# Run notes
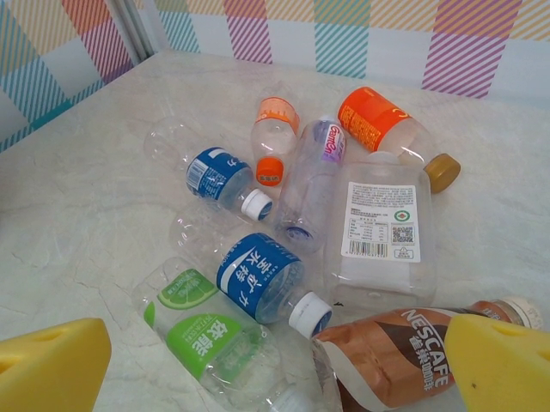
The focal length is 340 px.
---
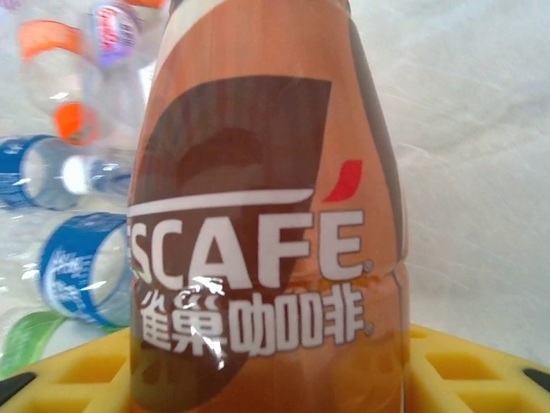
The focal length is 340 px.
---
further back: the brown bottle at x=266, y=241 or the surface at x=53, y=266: The surface at x=53, y=266
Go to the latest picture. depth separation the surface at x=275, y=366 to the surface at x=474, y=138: 5 inches
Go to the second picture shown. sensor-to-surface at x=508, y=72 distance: 6 inches
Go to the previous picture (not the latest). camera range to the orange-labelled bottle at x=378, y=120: 15 inches
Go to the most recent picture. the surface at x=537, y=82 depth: 6 inches
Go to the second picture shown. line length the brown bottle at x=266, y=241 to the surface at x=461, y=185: 6 inches
